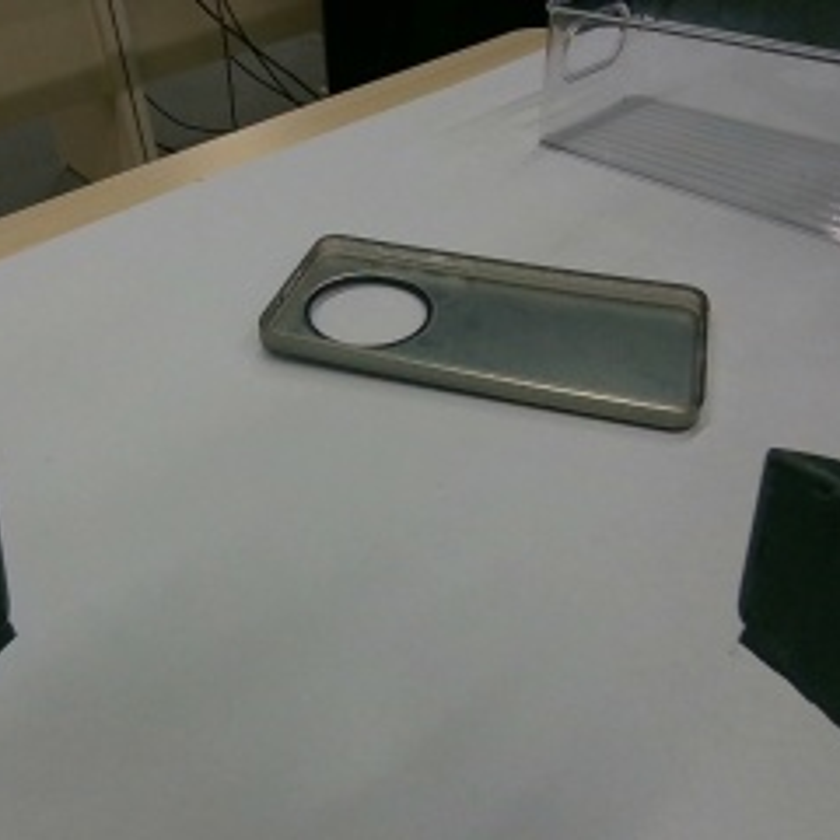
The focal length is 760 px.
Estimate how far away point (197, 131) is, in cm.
193.5
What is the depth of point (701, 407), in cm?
26.7
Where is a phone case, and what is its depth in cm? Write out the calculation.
Location: (498, 330)
Edges: (273, 299), (706, 362)
Size in pixels = sqrt((706 - 273)**2 + (362 - 299)**2) = 438 px
Physical size ~ 17.4 cm
Depth = focal length * physical size / size in pixels = 760 * 17.4 / 438 = 30.2 cm
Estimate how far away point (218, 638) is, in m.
0.213
